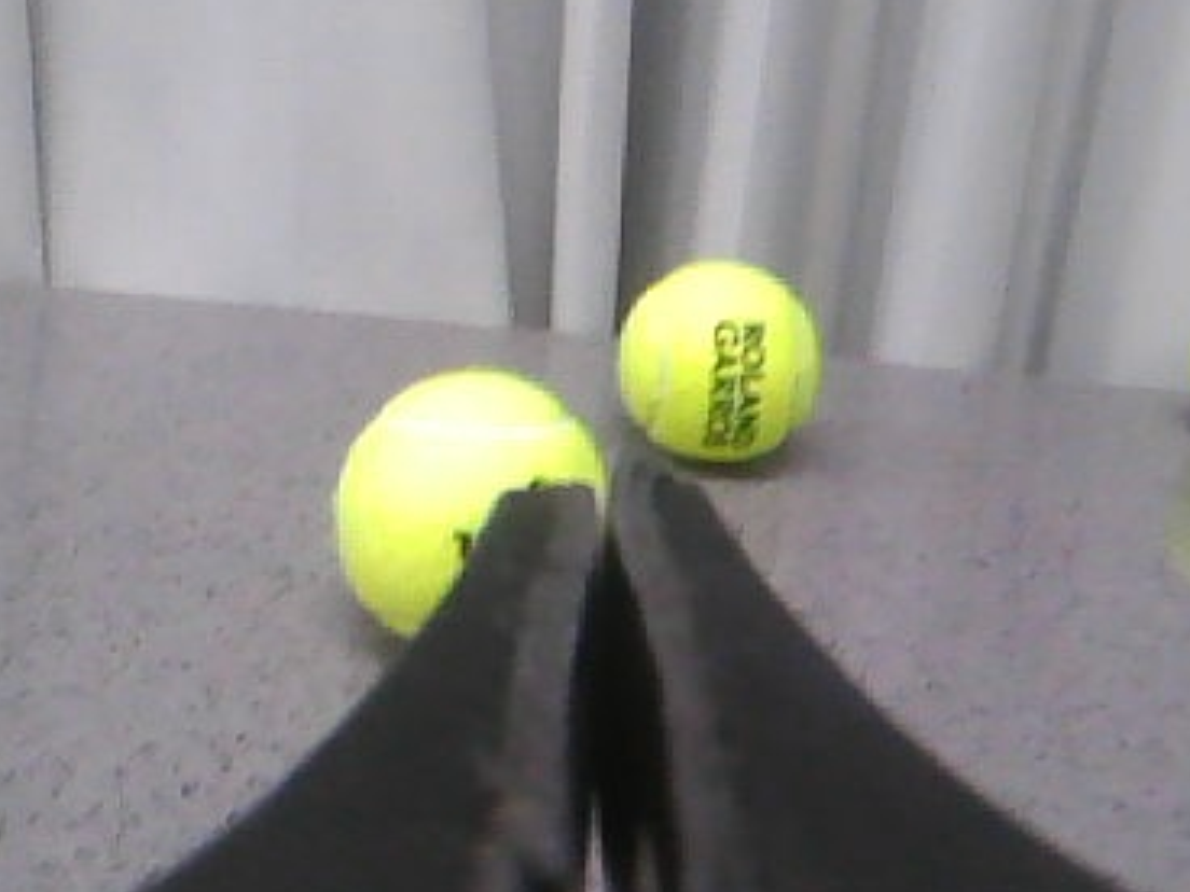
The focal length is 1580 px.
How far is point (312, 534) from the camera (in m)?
0.466
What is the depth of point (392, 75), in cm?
65.7
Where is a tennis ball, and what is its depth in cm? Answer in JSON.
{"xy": [476, 434], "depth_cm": 38.4}
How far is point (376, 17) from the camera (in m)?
0.651
